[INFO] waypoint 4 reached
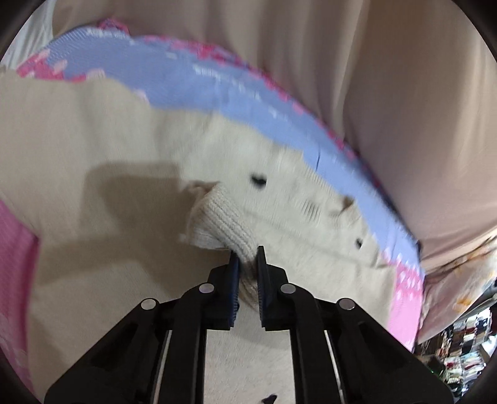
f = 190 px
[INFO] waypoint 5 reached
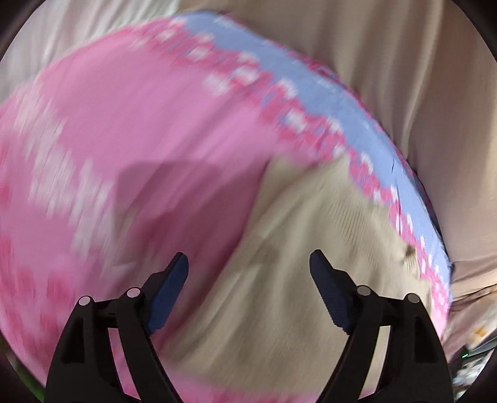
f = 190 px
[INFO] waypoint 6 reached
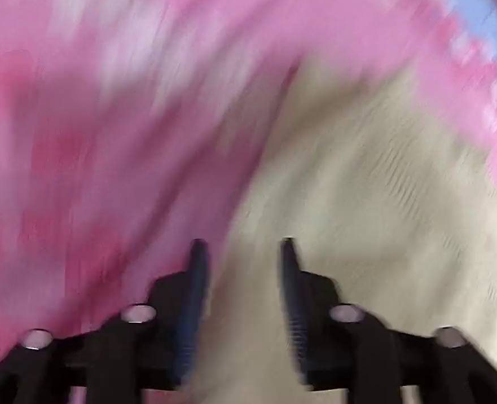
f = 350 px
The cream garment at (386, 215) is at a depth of 228mm.
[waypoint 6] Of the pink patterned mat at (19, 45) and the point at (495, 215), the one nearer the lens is the pink patterned mat at (19, 45).
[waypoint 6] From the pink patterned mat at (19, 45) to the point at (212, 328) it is 189mm.
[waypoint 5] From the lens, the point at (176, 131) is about 171mm away.
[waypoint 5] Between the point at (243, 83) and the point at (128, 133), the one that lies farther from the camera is the point at (243, 83).
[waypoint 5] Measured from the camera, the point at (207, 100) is 200mm away.
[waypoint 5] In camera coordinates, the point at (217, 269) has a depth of 148mm.
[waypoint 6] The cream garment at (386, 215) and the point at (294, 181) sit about 77mm from each other.
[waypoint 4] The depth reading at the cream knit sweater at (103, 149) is 130mm.
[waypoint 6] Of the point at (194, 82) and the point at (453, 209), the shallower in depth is the point at (194, 82).
